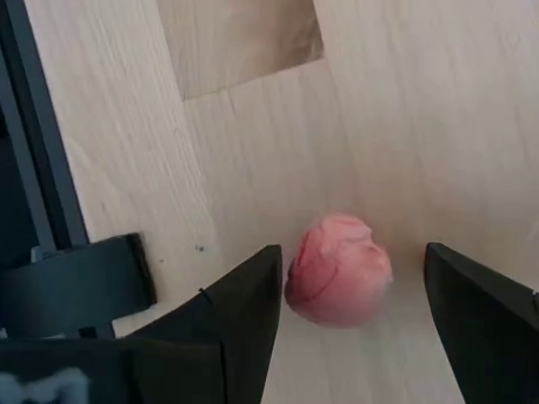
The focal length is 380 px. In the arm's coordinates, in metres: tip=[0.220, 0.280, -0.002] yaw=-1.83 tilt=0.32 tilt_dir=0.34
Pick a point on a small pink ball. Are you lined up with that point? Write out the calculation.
Small pink ball: pixel (339, 269)
Going straight down, the gripper lands at: (352, 259)
Gap right in the picture ≈ -0.002 m
Gap up in the picture ≈ 0.000 m
Picture right, in the arm's axes = (cos(yaw), sin(yaw)) = (cos(-1.83), sin(-1.83)) = (-0.256, -0.967)
Picture up, in the arm's axes = (-sin(yaw), cos(yaw)) = (0.967, -0.256)
Move = gap right × picture right + gap up × picture up = -0.002 × (-0.256, -0.967) + 0.000 × (0.967, -0.256) = (0.001, 0.002) m
Target = tip + move = (0.220, 0.280) + (0.001, 0.002) = (0.221, 0.282) m
Distance to move = √(0.001² + 0.002²) = 0.002 m
Lined up (within 0.02 m)? 0.002 < 0.02, so yes
